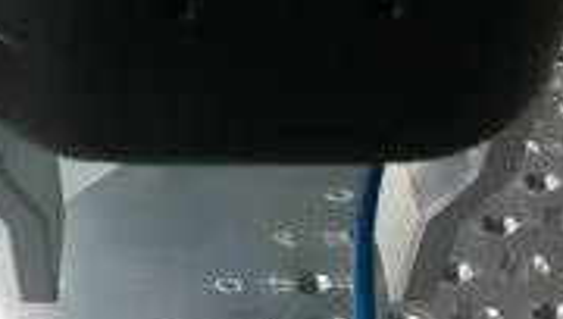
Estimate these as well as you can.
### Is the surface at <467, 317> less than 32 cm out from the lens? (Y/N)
Y

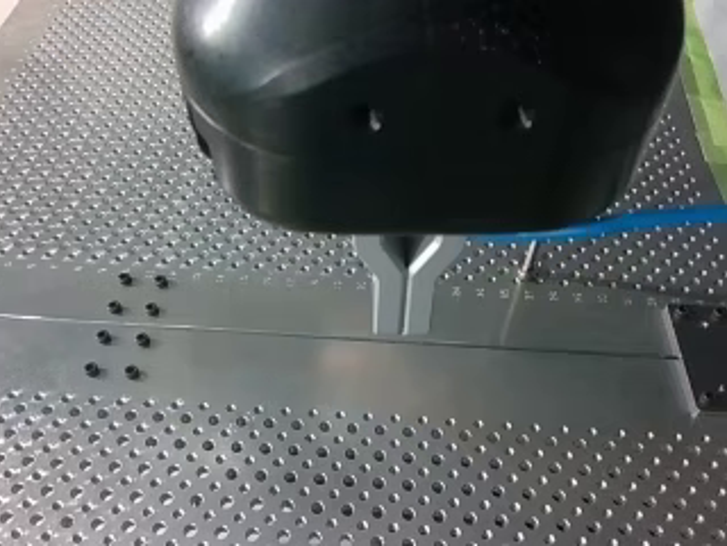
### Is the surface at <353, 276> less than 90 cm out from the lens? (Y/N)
Y

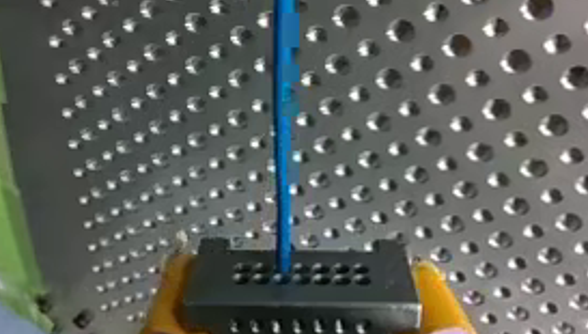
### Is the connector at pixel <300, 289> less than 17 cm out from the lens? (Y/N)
Y

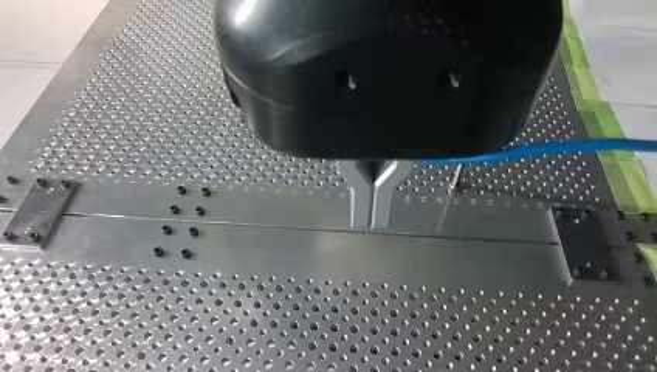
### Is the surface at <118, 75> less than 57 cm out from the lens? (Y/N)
N

